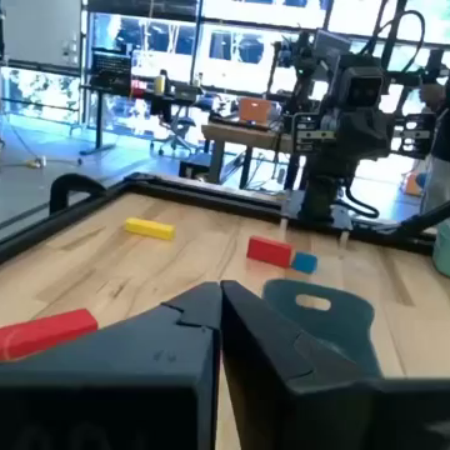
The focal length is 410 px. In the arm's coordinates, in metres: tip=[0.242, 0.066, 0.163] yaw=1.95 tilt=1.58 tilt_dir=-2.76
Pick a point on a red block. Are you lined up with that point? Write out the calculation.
Red block: pixel (19, 339)
Where the gripper would land, going straight down: below the picture
Error right in the picture ≈ -0.126 m
Error up in the picture ≈ 0.194 m
Picture right, in the arm's axes = (cos(yaw), sin(yaw)) = (cos(1.95), sin(1.95)) = (-0.370, 0.929)
Picture up, in the arm's axes = (-sin(yaw), cos(yaw)) = (-0.929, -0.370)
Move = error right × picture right + error up × picture up = -0.126 × (-0.370, 0.929) + 0.194 × (-0.929, -0.370) = (-0.134, -0.189) m
Target = tip + move = (0.242, 0.066) + (-0.134, -0.189) = (0.108, -0.123) m
Distance to move = √((-0.134)² + (-0.189)²) = 0.232 m
Lined up (within 0.02 m)? 0.232 ≥ 0.02, so no
